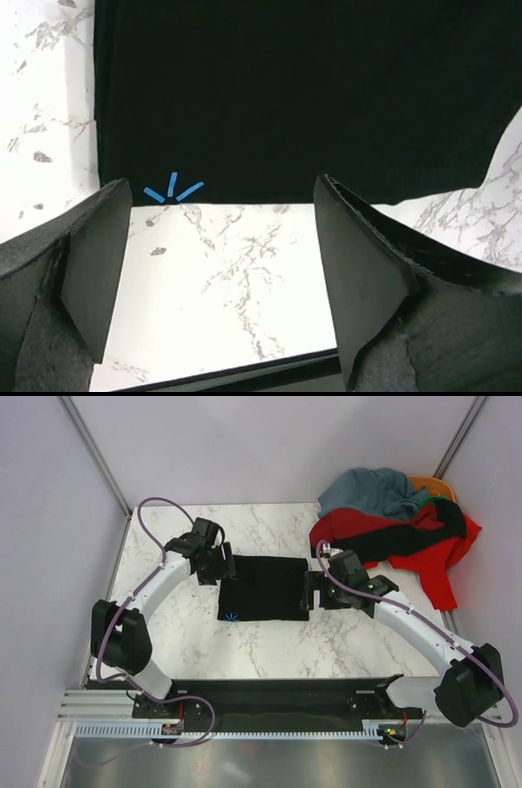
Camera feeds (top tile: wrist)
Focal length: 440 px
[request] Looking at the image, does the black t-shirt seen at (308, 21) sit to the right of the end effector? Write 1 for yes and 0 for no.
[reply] 1
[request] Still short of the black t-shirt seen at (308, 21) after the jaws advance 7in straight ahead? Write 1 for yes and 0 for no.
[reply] 0
